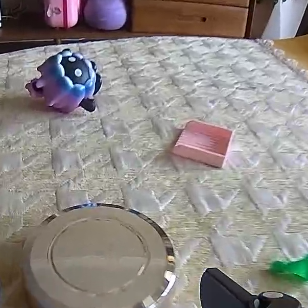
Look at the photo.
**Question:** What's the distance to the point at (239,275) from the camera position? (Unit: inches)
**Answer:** The point at (239,275) is at a depth of 8.0 inches.

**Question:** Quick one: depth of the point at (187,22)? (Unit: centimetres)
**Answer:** From where the picture was taken, the point at (187,22) is about 152.9 centimetres away.

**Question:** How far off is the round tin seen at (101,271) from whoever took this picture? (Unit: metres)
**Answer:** In camera coordinates, the round tin seen at (101,271) has a depth of 0.168 metres.

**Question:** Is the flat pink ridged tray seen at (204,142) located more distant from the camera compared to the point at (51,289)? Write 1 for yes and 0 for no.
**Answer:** 1

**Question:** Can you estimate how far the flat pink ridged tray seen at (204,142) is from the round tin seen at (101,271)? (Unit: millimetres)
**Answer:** From the round tin seen at (101,271) to the flat pink ridged tray seen at (204,142) it is 161 millimetres.

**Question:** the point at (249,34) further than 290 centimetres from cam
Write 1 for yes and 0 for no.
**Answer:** 0

